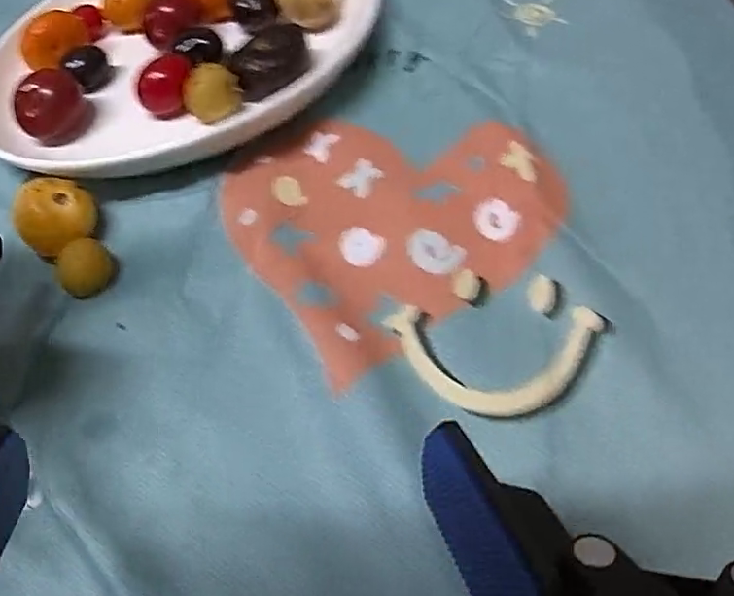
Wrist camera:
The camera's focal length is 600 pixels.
Does the gap between the lens and pixel (347, 570) exceed 8 centimetres?
Answer: Yes
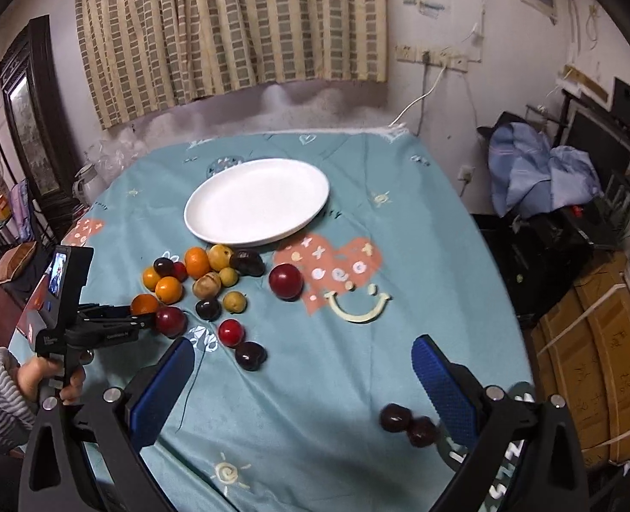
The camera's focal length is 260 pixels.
Does the gap between the lens and pixel (353, 42) exceed 30 centimetres?
Answer: Yes
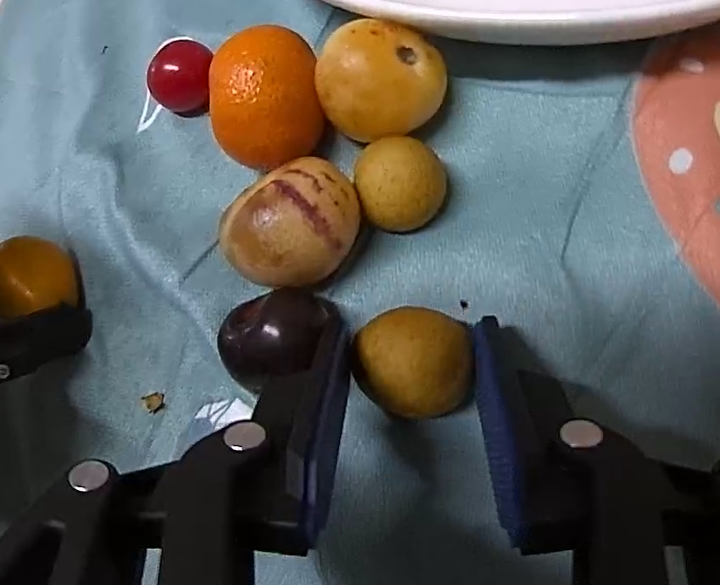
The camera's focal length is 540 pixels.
Does the gap between the lens and pixel (312, 146) exceed 30 centimetres?
Answer: No
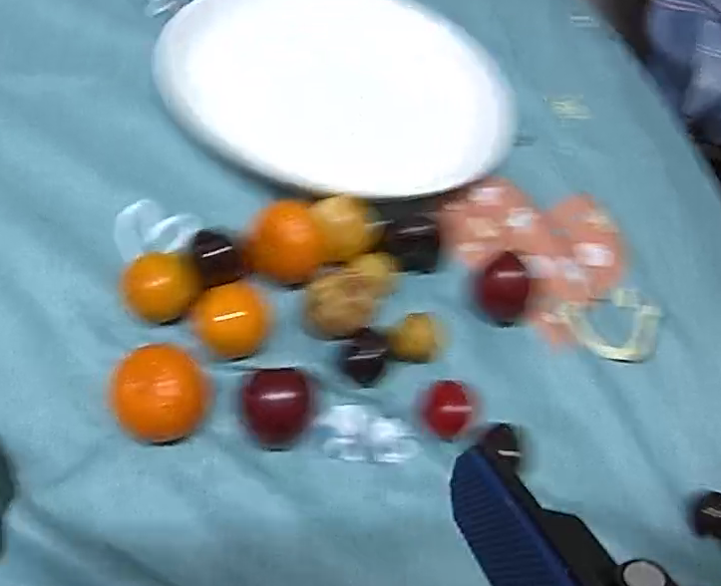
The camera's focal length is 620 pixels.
Does the gap between the lens and the small red fruit near (448, 407) exceed 60 centimetres?
Answer: No
